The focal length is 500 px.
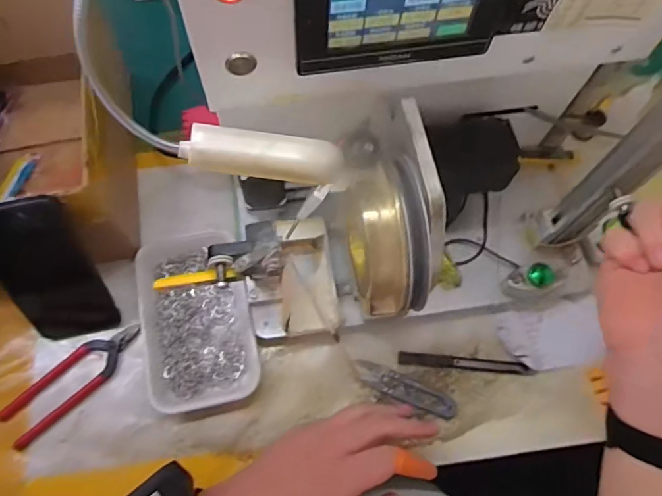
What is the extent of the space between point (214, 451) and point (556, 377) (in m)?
0.33

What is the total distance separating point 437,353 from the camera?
491 mm

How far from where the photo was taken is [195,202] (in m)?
0.53

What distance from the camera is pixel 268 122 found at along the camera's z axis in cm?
37.9

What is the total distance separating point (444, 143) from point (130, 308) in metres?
0.35

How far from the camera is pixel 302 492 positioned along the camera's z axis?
0.38 metres

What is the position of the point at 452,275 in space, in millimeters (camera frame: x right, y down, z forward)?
(120, 28, 497)

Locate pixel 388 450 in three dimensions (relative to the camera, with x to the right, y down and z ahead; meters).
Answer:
(0.044, 0.156, 0.386)

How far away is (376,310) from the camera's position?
14.74 inches

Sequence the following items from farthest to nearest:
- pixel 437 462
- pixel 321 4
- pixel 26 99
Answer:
1. pixel 26 99
2. pixel 437 462
3. pixel 321 4

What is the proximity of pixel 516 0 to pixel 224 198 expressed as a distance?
0.34 metres

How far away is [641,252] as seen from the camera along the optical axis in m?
0.36

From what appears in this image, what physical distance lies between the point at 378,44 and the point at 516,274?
260 millimetres

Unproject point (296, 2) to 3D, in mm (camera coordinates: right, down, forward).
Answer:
(-20, -145, 292)

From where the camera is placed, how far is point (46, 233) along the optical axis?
1.475ft

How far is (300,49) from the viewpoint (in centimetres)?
32.3

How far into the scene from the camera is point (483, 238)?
1.711ft

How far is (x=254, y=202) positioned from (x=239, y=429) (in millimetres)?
217

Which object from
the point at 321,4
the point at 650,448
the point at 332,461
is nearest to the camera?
the point at 321,4

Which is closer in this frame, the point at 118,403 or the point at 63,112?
the point at 118,403

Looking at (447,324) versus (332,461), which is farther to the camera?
(447,324)

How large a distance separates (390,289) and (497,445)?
20.7 cm
